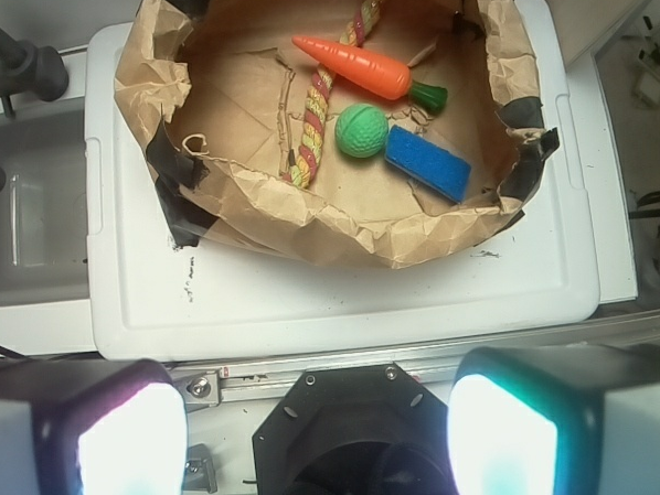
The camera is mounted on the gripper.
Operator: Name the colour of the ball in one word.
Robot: Green
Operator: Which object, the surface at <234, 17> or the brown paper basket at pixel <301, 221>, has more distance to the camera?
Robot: The surface at <234, 17>
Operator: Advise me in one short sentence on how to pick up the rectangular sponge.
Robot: Grip it gently across its narrow sides and lift it straight up.
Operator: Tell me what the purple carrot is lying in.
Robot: The carrot is orange, not purple, and it is lying in a brown paper container.
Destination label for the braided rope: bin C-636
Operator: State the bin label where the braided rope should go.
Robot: Bin C-636
